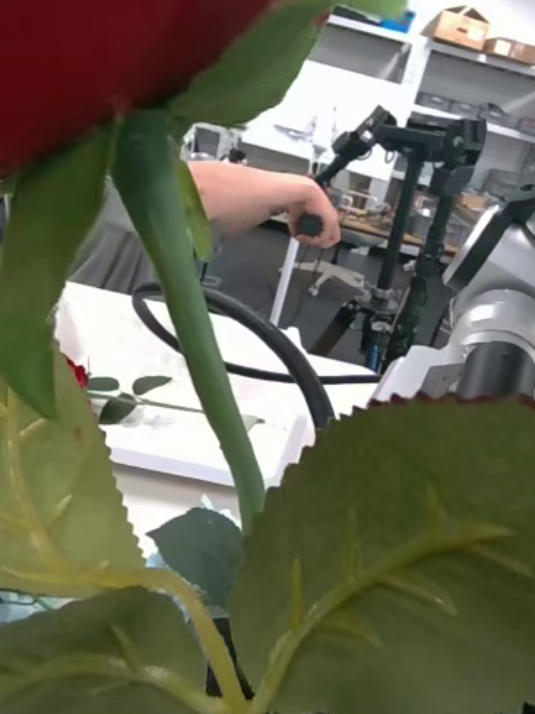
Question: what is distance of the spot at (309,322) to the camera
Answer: 3.41 m.

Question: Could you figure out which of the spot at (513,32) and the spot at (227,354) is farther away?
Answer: The spot at (513,32).

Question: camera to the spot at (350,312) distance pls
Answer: 1.35 m.

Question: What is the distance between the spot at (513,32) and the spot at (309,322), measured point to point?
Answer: 3.71 m.

